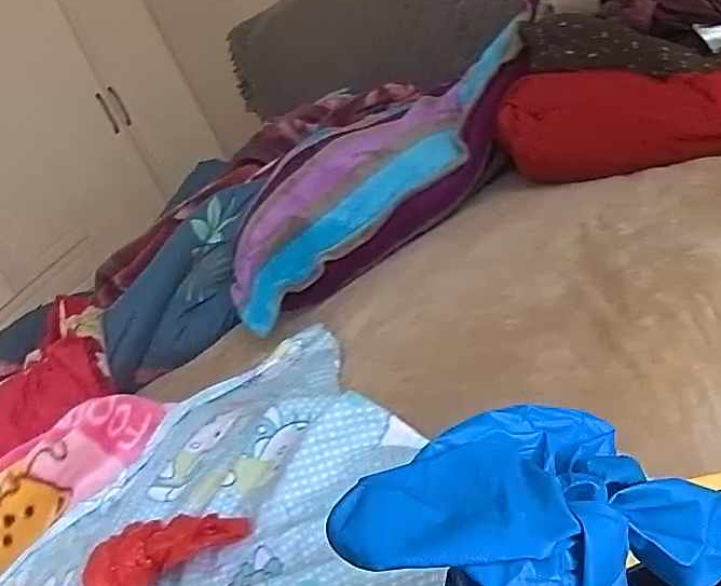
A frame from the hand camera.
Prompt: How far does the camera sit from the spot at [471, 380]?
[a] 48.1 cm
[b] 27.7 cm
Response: a

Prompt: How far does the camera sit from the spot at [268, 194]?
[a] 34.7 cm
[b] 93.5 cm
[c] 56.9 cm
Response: b

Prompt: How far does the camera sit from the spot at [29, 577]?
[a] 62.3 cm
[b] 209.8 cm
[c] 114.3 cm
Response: a

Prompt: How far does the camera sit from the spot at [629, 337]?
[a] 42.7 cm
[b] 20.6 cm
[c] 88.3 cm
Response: a

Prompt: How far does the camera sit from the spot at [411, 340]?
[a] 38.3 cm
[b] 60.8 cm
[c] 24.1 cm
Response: b

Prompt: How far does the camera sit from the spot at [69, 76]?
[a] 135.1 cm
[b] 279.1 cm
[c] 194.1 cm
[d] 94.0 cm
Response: b

